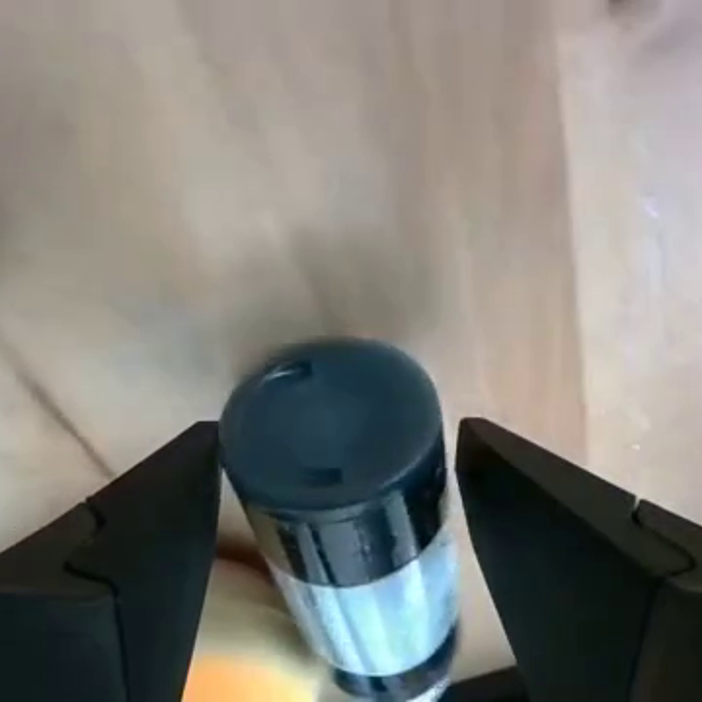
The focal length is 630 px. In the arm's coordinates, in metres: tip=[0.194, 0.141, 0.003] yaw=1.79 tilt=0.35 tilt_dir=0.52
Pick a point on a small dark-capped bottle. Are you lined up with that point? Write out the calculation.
Small dark-capped bottle: at (336, 507)
Where the gripper would land: (354, 451)
Gap right in the image ≈ -0.007 m
Gap up in the image ≈ 0.011 m (measured in the arm's xy plane; from this camera angle, the point appears below the landing spot)
Image right, in the arm's axes = (cos(yaw), sin(yaw)) = (cos(1.79), sin(1.79)) = (-0.217, 0.976)
Image up, in the arm's axes = (-sin(yaw), cos(yaw)) = (-0.976, -0.217)
Move = gap right · image right + gap up · image up = -0.007 · (-0.217, 0.976) + 0.011 · (-0.976, -0.217) = (-0.009, -0.009) m
New position = tip + move = (0.194, 0.141) + (-0.009, -0.009) = (0.185, 0.132) m
Length of the move = √((-0.009)² + (-0.009)²) = 0.013 m
Lined up (within 0.02 m)? 0.013 < 0.02, so yes
